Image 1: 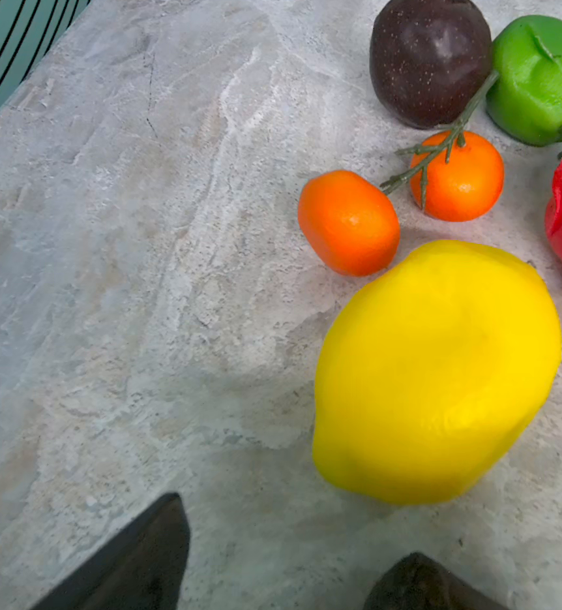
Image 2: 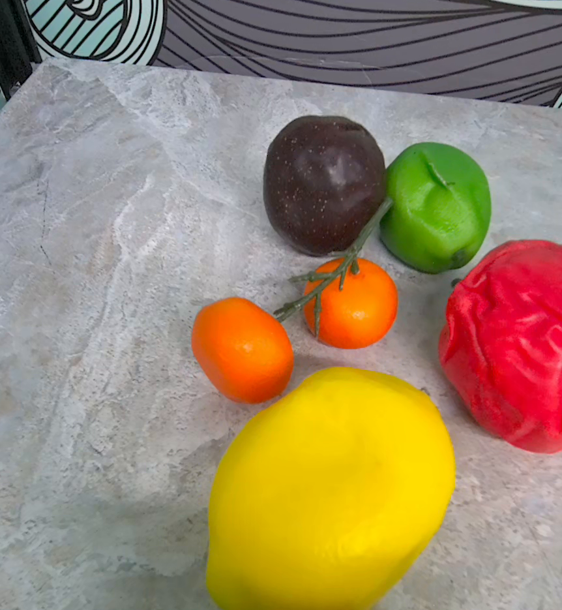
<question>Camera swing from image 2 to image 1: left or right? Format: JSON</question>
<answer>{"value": "left"}</answer>
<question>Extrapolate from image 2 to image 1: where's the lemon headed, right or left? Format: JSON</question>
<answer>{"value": "right"}</answer>
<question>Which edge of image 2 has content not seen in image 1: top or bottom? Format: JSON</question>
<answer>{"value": "top"}</answer>
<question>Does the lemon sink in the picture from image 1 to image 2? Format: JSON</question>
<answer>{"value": "yes"}</answer>
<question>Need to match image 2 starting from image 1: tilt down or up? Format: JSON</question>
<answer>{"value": "up"}</answer>
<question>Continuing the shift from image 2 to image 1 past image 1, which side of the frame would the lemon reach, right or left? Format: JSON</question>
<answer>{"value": "right"}</answer>
